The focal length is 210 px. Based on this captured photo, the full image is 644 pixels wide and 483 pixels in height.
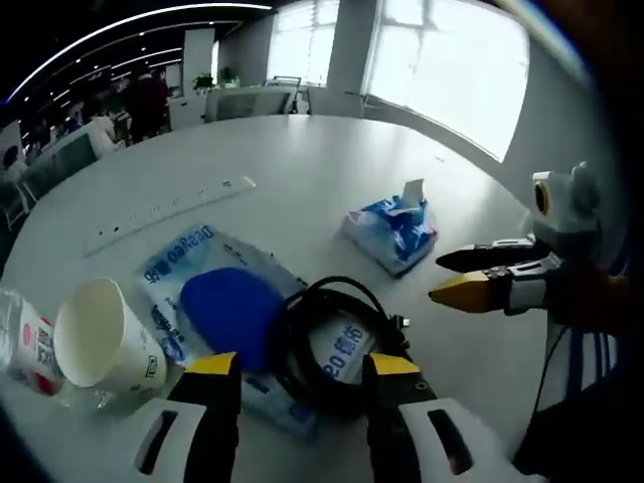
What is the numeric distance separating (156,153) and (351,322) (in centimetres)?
68.3

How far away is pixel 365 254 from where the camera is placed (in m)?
0.26

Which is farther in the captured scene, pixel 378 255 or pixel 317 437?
pixel 378 255

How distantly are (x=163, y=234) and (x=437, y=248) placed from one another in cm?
40.3

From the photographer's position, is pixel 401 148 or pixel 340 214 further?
pixel 401 148

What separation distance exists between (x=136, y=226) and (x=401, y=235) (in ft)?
1.30

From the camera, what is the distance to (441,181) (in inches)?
18.10

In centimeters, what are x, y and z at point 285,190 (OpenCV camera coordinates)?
(-4.5, -10.5, 33.4)

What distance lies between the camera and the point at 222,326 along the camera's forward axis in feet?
0.55

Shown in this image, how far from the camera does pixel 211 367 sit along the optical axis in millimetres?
82

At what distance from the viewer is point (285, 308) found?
0.18 metres

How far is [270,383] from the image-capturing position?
147 mm

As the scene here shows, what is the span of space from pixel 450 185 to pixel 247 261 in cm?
52.8

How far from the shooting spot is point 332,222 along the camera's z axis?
0.29 meters

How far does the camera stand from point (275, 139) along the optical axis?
1.651 ft

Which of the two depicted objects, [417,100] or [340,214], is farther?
[417,100]

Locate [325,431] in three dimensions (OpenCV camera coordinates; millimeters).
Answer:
(10, 142, 129)
